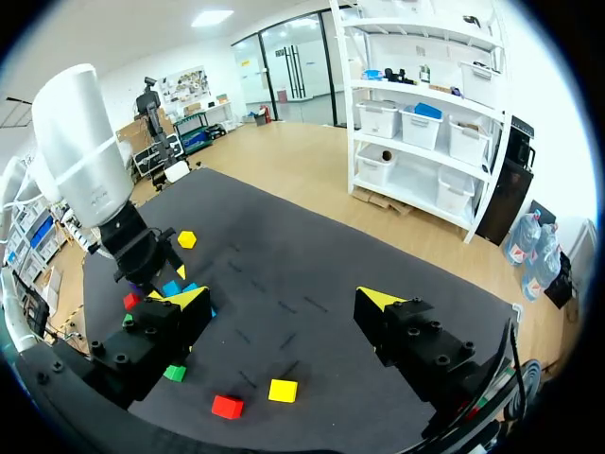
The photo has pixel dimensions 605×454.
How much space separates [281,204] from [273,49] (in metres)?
4.14

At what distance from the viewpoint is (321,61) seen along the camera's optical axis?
259.8cm

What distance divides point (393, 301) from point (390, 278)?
0.27 m

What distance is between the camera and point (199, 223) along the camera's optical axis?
50.5 cm

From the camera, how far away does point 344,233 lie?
1.321ft

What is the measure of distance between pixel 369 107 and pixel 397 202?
31.04 inches

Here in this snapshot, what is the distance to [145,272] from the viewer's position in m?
0.19

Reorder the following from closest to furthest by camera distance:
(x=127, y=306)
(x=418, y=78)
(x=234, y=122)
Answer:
1. (x=127, y=306)
2. (x=418, y=78)
3. (x=234, y=122)

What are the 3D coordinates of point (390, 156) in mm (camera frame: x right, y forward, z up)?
(713, 1216, 441)

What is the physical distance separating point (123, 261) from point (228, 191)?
0.45m

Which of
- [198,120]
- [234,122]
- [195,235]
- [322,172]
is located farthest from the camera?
[234,122]

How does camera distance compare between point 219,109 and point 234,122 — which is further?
point 234,122

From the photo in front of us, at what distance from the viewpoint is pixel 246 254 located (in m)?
0.40

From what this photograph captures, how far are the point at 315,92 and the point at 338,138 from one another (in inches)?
47.90

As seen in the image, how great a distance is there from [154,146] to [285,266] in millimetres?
3910

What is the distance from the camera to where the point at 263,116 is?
4017 millimetres

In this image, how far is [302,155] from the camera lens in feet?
8.23

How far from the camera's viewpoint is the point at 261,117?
4.02m

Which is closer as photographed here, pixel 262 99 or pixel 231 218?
pixel 231 218

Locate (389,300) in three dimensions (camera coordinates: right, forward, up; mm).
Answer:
(49, 83, -39)

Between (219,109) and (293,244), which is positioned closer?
(293,244)

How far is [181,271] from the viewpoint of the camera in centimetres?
32.4

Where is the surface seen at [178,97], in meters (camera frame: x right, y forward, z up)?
(-2.265, 3.069, 2.497)
